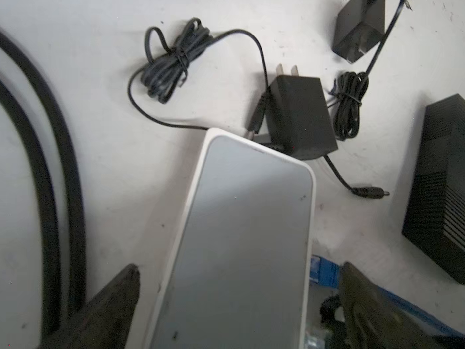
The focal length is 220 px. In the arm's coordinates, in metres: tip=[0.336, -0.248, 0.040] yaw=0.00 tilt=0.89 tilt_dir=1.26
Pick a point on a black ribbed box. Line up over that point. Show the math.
Black ribbed box: pixel (452, 225)
Going straight down, the gripper lands at: (216, 266)
Error right in the image ≈ 0.158 m
Error up in the image ≈ 0.020 m
Image right, in the arm's axes = (cos(yaw), sin(yaw)) = (cos(0.00), sin(0.00)) = (1.000, 0.000)
Image up, in the arm's axes = (-sin(yaw), cos(yaw)) = (0.000, 1.000)
Move = error right × image right + error up × image up = 0.158 × (1.000, 0.000) + 0.020 × (0.000, 1.000) = (0.158, 0.020) m
Goal = tip + move = (0.336, -0.248) + (0.158, 0.020) = (0.494, -0.228) m
Length of the move = √(0.158² + 0.020²) = 0.159 m
Lined up to begin with (within 0.02 m)? 0.159 ≥ 0.02, so no
